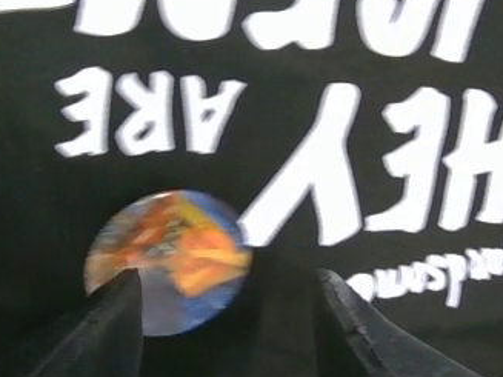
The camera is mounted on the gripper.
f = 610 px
(1) fingertips to the brooch, forward component along the tool axis only? [centimeters] A rough figure will do. Leave out the unit.
Solution: 1
(2) Does the brooch appear on the right-hand side relative to the gripper? Return a boolean.
Solution: False
